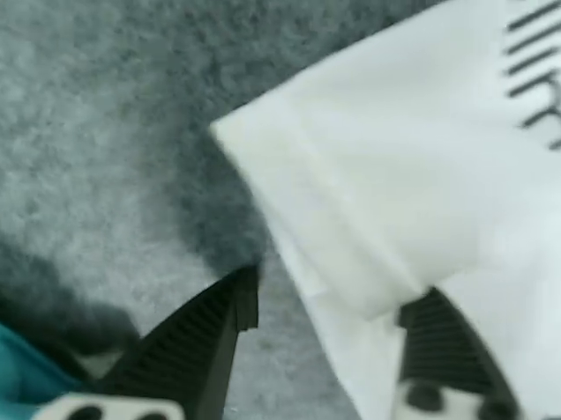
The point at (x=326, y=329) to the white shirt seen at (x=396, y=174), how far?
5.6 centimeters
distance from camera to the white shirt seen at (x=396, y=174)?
10.7 centimeters
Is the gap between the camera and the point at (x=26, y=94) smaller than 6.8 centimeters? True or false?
false
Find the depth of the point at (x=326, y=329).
12.9 centimeters
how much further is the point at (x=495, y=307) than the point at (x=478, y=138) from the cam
2.4 centimeters
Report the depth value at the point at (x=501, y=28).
9.3 centimeters
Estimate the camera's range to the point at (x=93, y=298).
12.2 centimeters
